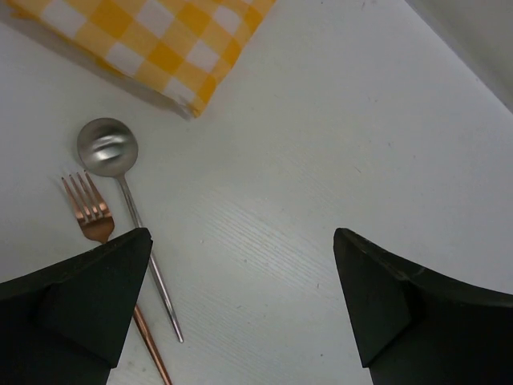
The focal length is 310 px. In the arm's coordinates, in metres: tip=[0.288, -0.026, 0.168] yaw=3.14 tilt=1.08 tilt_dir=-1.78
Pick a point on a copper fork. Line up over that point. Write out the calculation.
Copper fork: pixel (93, 216)
Where the gripper would land: (192, 239)
Offset right in the picture ≈ -0.086 m
Offset up in the picture ≈ 0.020 m
Picture right, in the arm's axes = (cos(yaw), sin(yaw)) = (cos(3.14), sin(3.14)) = (-1.000, 0.002)
Picture up, in the arm's axes = (-sin(yaw), cos(yaw)) = (-0.002, -1.000)
Move = offset right × picture right + offset up × picture up = -0.086 × (-1.000, 0.002) + 0.020 × (-0.002, -1.000) = (0.086, -0.020) m
New position = tip + move = (0.288, -0.026) + (0.086, -0.020) = (0.374, -0.046) m
Length of the move = √(0.086² + (-0.020)²) = 0.088 m
Already lined up (within 0.02 m)? 0.088 ≥ 0.02, so no
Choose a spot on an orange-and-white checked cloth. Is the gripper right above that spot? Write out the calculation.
Orange-and-white checked cloth: pixel (179, 47)
Where the gripper would land: (192, 239)
Offset right in the picture ≈ -0.022 m
Offset up in the picture ≈ 0.174 m
Picture right, in the arm's axes = (cos(yaw), sin(yaw)) = (cos(3.14), sin(3.14)) = (-1.000, 0.002)
Picture up, in the arm's axes = (-sin(yaw), cos(yaw)) = (-0.002, -1.000)
Move = offset right × picture right + offset up × picture up = -0.022 × (-1.000, 0.002) + 0.174 × (-0.002, -1.000) = (0.022, -0.174) m
New position = tip + move = (0.288, -0.026) + (0.022, -0.174) = (0.310, -0.200) m
Length of the move = √(0.022² + (-0.174)²) = 0.175 m
Lined up (within 0.02 m)? 0.175 ≥ 0.02, so no
